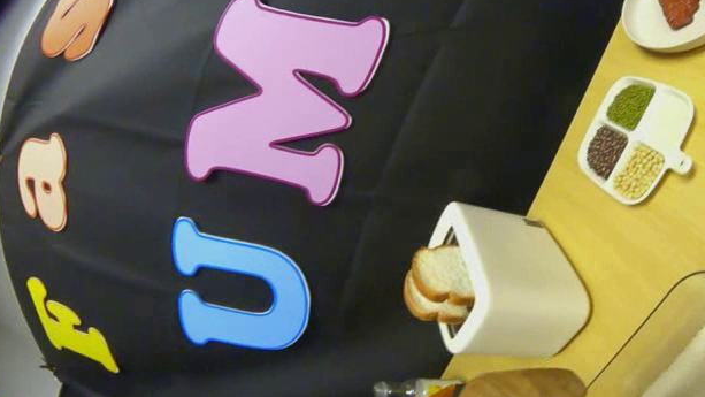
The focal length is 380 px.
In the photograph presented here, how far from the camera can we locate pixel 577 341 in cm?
36.1

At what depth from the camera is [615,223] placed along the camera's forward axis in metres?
0.349

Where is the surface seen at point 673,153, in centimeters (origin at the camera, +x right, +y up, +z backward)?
(31.5, 6.1, -26.6)

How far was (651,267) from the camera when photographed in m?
0.279

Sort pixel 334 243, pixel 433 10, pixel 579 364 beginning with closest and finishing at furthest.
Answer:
pixel 579 364 < pixel 433 10 < pixel 334 243

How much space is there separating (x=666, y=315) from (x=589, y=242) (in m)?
0.166

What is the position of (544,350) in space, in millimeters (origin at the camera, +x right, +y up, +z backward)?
(228, -219, -380)

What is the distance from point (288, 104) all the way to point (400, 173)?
23.5 cm

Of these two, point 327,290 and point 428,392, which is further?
point 327,290

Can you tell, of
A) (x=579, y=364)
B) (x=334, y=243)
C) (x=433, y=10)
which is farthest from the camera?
(x=334, y=243)

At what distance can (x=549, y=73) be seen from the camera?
56.3 cm

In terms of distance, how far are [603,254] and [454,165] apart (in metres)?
0.318

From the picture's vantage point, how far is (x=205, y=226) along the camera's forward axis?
0.665 m

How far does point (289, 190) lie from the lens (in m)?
0.641

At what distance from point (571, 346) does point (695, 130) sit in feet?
1.116

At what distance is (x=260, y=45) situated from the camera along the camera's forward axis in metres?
0.573

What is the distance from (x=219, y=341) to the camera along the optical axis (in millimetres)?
748

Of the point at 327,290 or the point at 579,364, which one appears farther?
the point at 327,290

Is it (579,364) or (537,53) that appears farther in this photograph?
(537,53)

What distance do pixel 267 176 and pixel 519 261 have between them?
0.439 m

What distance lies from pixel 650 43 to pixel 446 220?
1.280ft

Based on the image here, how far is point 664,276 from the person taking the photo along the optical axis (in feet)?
0.848

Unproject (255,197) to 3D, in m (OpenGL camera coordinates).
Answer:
(-0.175, 0.004, -0.647)
